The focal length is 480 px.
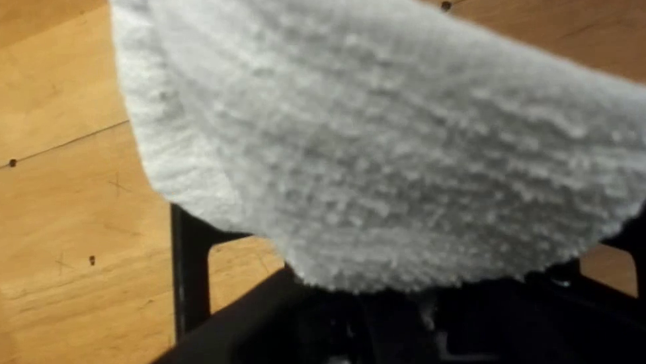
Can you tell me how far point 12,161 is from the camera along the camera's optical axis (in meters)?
0.315

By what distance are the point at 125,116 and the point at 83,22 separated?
0.069 meters

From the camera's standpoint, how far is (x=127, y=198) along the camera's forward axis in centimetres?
29.4

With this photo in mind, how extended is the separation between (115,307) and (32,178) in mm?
102

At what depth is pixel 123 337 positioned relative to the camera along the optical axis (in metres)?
0.292

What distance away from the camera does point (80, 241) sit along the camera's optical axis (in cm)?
30.1

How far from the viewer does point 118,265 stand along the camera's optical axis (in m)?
0.295

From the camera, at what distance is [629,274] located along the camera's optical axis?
0.233m

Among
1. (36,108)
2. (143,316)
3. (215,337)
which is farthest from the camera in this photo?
(36,108)

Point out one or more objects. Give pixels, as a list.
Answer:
- cloth [382,119]

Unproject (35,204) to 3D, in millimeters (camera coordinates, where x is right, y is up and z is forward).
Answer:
(-186, -15, 309)

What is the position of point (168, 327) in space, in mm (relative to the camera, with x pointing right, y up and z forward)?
(-91, -87, 286)

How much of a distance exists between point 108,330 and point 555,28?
11.91 inches

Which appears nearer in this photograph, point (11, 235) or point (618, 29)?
point (618, 29)

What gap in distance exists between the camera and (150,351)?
0.288 meters

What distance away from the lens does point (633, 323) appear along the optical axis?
0.317 feet

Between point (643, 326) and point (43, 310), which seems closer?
point (643, 326)

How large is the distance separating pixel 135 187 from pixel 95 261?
54 millimetres
